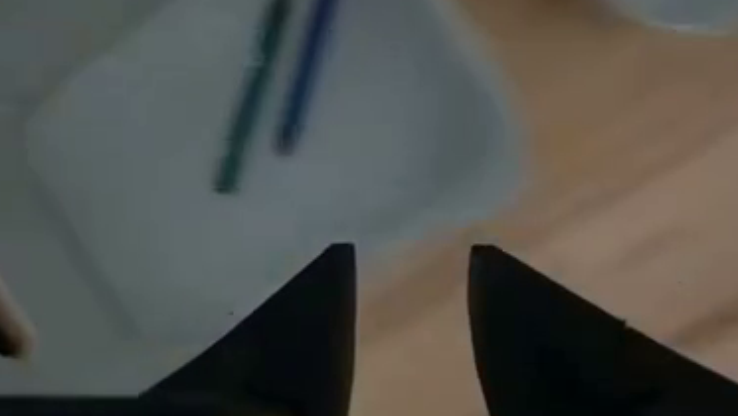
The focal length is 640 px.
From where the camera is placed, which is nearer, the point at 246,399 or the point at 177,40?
the point at 246,399

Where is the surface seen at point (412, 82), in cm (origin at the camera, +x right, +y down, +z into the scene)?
(1.7, -5.0, 25.2)

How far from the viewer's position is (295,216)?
0.882ft

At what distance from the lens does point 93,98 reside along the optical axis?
0.884 ft

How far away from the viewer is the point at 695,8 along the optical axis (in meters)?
0.232

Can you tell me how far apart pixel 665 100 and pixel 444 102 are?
0.084 m

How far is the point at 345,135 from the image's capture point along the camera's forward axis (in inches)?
10.23

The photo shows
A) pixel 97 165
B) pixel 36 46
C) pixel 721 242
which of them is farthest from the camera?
pixel 97 165

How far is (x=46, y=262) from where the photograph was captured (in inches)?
10.23

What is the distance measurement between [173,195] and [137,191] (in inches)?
0.64

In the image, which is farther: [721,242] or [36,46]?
[721,242]

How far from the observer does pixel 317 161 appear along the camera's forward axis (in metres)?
0.263

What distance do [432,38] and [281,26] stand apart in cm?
6.1

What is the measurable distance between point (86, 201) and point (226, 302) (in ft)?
0.248

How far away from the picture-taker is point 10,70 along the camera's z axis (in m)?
0.232

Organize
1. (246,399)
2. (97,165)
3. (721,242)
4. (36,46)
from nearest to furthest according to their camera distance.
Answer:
(246,399)
(36,46)
(721,242)
(97,165)

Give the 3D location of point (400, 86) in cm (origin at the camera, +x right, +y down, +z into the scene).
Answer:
(1.3, -4.9, 25.3)

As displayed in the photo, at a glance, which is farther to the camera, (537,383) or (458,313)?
(458,313)

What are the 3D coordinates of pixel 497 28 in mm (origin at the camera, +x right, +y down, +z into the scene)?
(50, -69, 245)

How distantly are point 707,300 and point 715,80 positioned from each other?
0.279ft

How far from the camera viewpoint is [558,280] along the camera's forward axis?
0.260 metres

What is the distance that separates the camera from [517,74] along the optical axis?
0.247 meters

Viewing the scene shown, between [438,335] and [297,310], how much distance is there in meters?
0.199
